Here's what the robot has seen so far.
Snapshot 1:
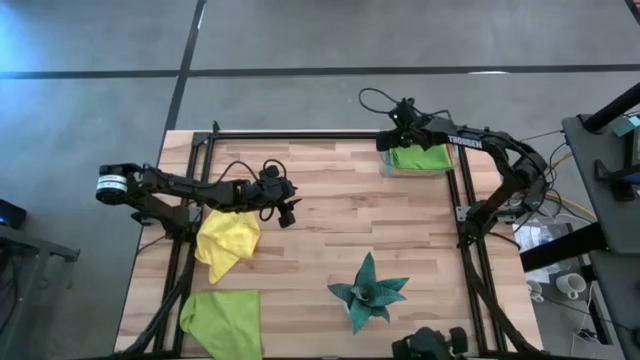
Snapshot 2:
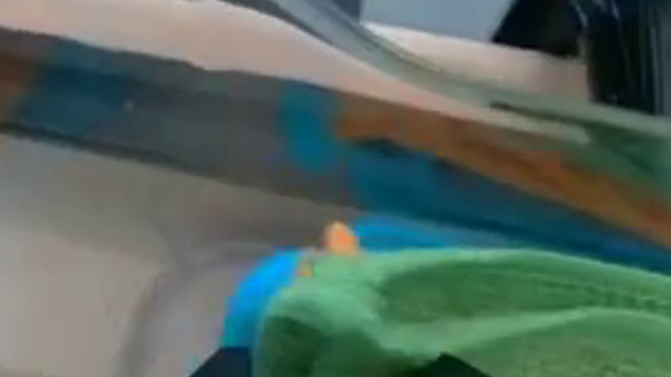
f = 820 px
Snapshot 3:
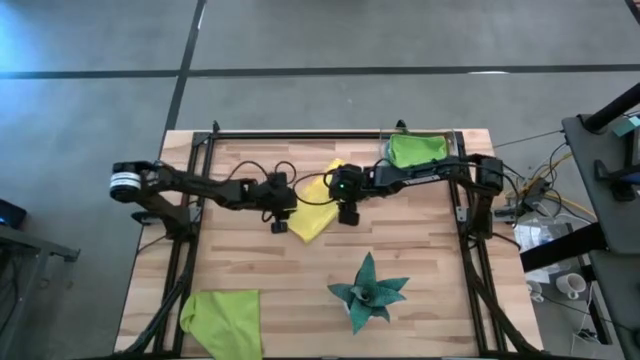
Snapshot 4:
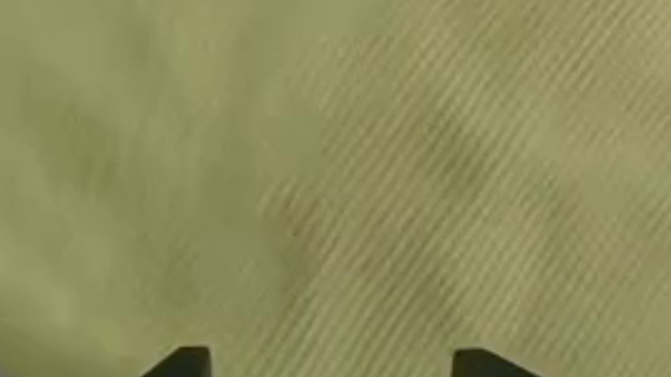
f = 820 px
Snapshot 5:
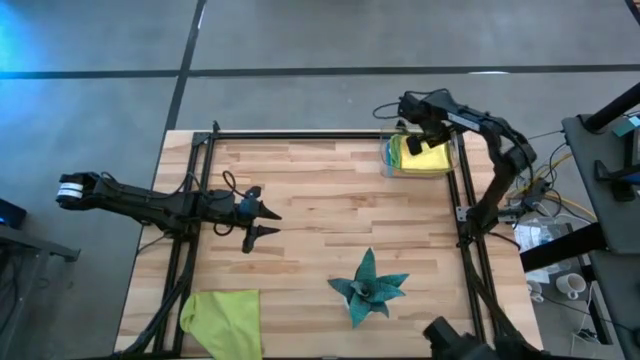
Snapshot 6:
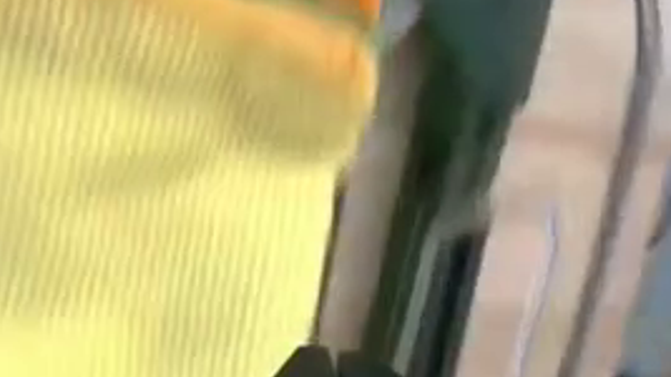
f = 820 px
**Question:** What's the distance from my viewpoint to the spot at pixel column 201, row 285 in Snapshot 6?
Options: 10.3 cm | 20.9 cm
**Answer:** 20.9 cm

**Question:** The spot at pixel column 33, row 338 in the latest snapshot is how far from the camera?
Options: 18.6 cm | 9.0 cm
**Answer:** 18.6 cm

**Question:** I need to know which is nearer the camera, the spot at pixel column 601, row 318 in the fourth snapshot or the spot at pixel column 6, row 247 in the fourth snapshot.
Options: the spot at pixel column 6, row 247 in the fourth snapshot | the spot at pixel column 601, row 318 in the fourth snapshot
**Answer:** the spot at pixel column 6, row 247 in the fourth snapshot

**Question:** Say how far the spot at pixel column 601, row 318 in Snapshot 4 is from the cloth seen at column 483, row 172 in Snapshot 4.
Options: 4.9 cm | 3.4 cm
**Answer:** 3.4 cm

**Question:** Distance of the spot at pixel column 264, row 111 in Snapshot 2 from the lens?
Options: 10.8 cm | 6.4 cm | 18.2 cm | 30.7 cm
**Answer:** 18.2 cm

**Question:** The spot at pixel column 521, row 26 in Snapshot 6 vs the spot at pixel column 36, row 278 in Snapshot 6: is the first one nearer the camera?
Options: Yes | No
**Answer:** No

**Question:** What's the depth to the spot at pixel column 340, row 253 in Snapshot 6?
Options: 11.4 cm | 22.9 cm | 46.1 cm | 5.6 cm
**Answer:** 22.9 cm

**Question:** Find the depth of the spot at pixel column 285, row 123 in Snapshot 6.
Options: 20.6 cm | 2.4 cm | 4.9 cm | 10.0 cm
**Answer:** 20.6 cm

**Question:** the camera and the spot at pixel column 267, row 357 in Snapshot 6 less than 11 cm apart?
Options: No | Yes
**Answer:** No

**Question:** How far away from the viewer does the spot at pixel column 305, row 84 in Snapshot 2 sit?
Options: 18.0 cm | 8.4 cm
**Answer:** 18.0 cm

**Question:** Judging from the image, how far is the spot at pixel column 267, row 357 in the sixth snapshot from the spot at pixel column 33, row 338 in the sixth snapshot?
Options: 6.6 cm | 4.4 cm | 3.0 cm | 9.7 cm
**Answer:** 6.6 cm

